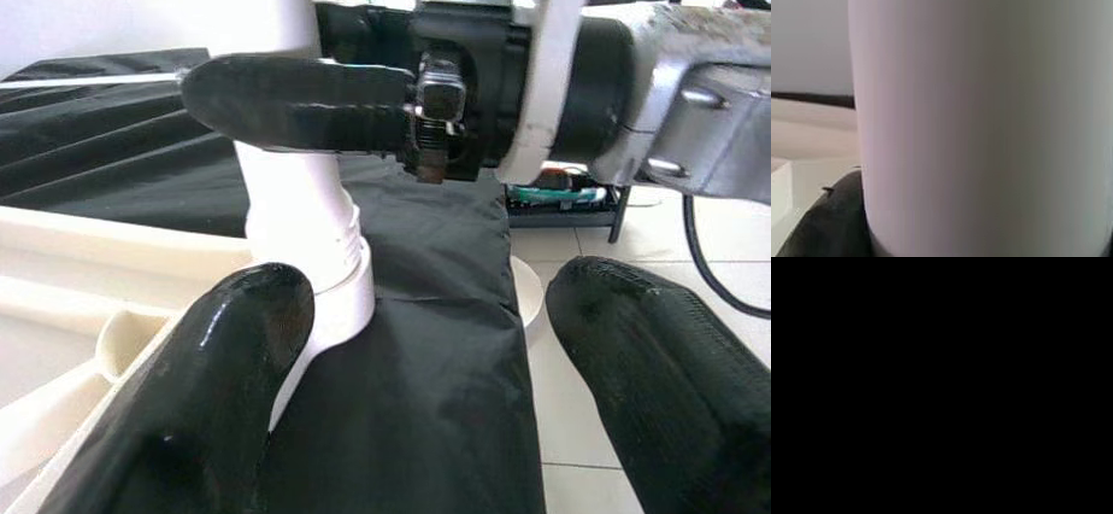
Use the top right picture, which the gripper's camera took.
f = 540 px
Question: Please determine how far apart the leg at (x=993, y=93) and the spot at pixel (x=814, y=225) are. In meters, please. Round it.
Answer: Approx. 0.03 m.

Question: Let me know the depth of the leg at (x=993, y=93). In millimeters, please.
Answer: Approx. 58 mm.

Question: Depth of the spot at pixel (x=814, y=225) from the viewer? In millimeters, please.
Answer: Approx. 68 mm.

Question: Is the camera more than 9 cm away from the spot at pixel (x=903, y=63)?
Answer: No.

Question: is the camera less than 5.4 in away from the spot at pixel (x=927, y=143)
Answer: Yes.

